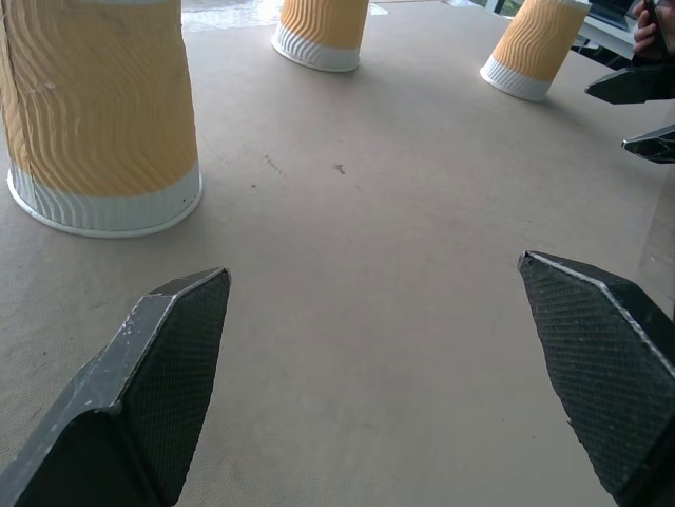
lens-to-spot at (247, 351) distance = 14 centimeters
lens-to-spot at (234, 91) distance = 26 centimeters
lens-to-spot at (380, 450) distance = 13 centimeters
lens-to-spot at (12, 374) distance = 11 centimeters
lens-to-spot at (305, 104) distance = 27 centimeters
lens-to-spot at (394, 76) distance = 35 centimeters
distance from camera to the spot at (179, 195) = 17 centimeters
